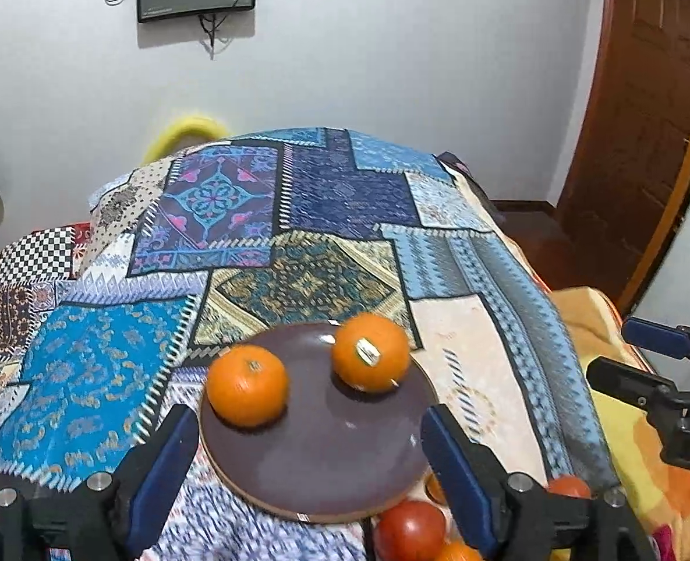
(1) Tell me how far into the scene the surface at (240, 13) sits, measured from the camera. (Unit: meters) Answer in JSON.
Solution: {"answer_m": 0.970}
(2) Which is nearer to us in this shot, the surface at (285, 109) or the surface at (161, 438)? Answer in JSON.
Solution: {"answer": "surface at (161, 438)"}
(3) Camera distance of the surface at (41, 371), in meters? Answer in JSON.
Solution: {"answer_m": 0.306}
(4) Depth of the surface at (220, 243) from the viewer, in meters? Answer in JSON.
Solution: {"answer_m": 0.457}
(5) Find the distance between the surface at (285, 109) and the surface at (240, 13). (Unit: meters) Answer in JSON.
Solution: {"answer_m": 0.437}
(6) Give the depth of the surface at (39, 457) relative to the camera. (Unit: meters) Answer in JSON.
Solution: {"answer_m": 0.185}
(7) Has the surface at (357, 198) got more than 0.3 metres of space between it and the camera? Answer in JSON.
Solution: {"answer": true}
